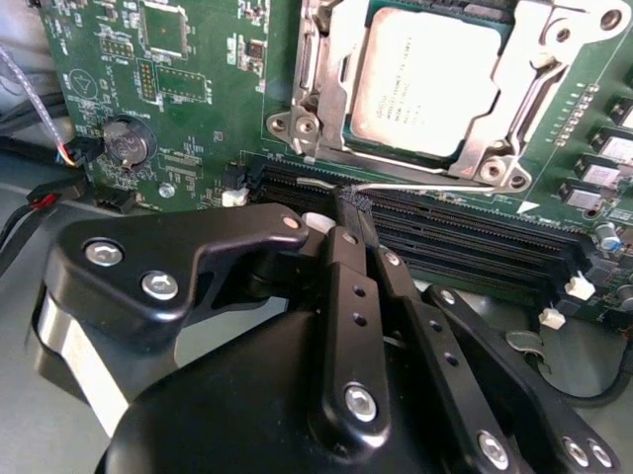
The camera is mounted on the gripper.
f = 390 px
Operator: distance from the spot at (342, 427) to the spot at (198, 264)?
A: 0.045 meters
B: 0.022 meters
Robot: A
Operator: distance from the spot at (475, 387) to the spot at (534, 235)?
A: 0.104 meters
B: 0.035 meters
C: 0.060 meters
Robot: A
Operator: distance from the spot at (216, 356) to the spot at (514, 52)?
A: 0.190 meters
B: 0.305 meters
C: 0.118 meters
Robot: C
